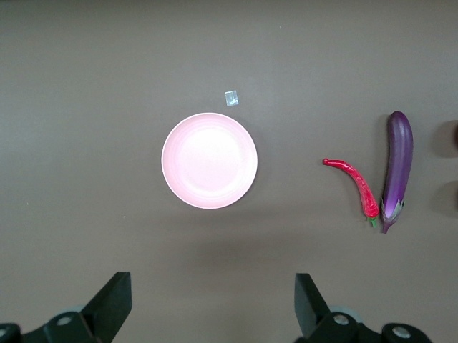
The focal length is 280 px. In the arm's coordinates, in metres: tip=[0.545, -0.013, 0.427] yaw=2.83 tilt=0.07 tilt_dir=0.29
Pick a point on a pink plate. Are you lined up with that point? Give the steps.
Pink plate: at (209, 161)
Going straight down, the gripper lands at: (237, 178)
Gap right in the picture ≈ -0.059 m
Gap up in the picture ≈ 0.038 m
Picture right, in the arm's axes = (cos(yaw), sin(yaw)) = (cos(2.83), sin(2.83)) = (-0.952, 0.307)
Picture up, in the arm's axes = (-sin(yaw), cos(yaw)) = (-0.307, -0.952)
Move = gap right · picture right + gap up · picture up = -0.059 · (-0.952, 0.307) + 0.038 · (-0.307, -0.952) = (0.045, -0.054) m
Goal = tip + move = (0.545, -0.013) + (0.045, -0.054) = (0.590, -0.067) m
Distance to move = √(0.045² + (-0.054)²) = 0.070 m
Lined up (within 0.02 m)? 0.070 ≥ 0.02, so no
